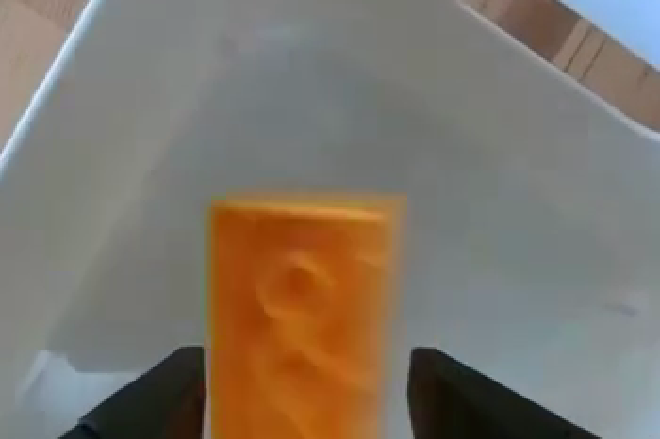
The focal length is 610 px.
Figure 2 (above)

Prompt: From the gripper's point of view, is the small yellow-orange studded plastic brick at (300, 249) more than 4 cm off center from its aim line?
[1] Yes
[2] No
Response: [2] No

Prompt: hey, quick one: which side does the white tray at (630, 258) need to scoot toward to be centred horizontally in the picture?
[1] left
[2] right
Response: [1] left

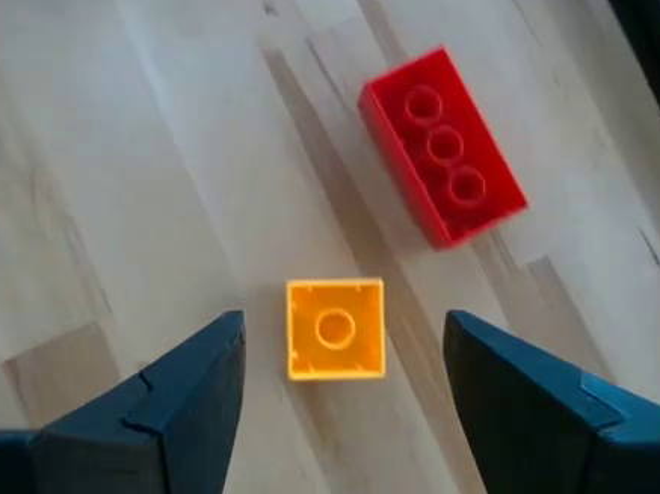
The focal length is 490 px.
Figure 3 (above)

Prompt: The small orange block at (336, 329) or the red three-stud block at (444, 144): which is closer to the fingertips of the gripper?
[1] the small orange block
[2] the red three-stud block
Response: [1] the small orange block

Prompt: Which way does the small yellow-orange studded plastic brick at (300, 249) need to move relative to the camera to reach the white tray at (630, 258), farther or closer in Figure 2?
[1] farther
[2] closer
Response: [1] farther

